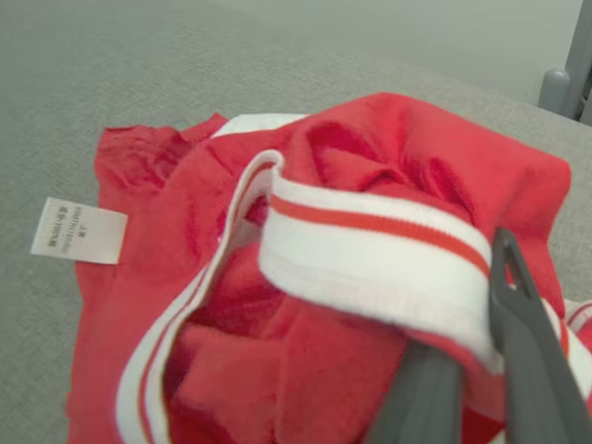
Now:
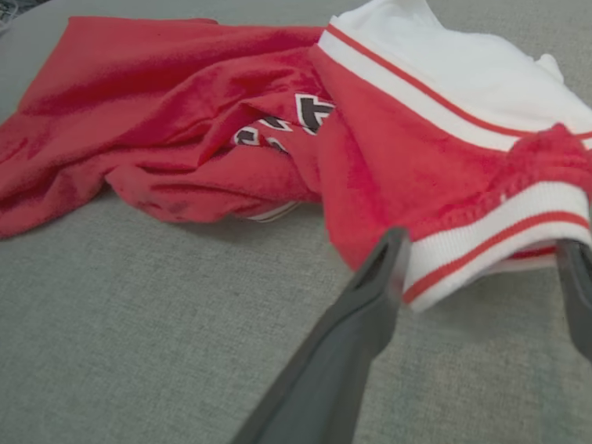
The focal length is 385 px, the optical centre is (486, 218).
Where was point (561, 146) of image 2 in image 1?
moved
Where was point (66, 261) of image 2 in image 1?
out of view
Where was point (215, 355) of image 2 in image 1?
out of view
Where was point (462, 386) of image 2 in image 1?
out of view
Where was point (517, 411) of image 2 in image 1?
out of view
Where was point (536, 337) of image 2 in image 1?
out of view
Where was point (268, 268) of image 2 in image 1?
out of view
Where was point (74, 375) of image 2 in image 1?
out of view
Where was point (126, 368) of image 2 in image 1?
out of view
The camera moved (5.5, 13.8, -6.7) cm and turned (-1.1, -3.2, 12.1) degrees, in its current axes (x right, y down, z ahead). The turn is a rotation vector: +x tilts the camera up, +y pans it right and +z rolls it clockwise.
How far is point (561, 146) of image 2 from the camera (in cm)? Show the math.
In image 1: it moved, so can't triangulate
Estimated depth ~ 11.6 cm
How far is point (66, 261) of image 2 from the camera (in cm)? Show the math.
In image 1: out of view, so can't triangulate
Estimated depth ~ 18.8 cm
